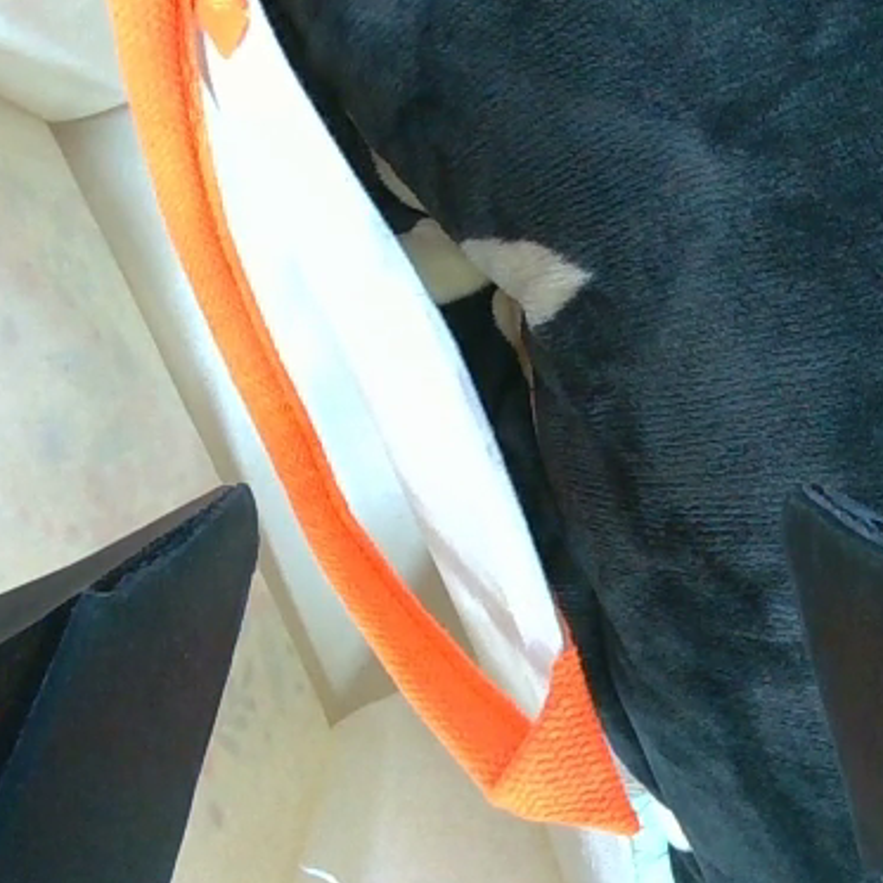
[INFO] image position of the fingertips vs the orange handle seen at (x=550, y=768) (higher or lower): Higher.
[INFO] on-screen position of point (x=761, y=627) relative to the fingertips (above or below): Below.
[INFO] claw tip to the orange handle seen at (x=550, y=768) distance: 0.05 m.
